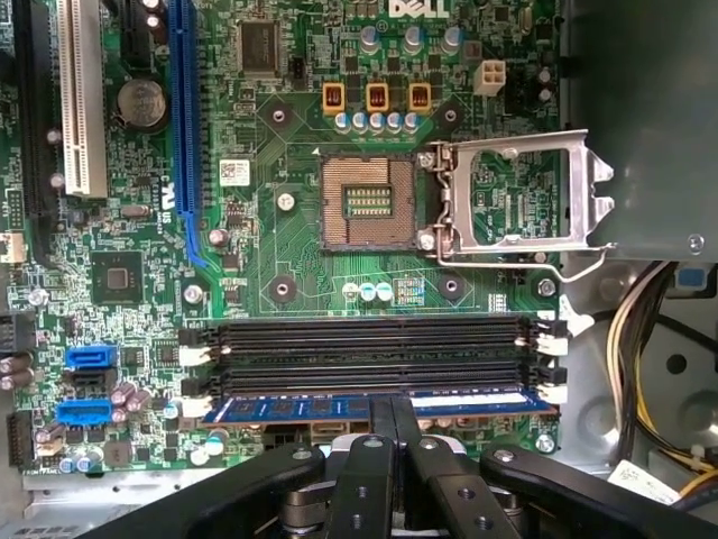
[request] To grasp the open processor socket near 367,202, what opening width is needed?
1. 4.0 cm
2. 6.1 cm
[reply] 1
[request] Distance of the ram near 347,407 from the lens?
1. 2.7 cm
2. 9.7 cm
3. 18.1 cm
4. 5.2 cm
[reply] 3
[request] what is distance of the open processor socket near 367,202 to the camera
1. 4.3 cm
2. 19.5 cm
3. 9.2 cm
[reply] 2
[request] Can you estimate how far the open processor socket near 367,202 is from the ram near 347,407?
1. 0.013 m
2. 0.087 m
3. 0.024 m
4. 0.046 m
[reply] 2
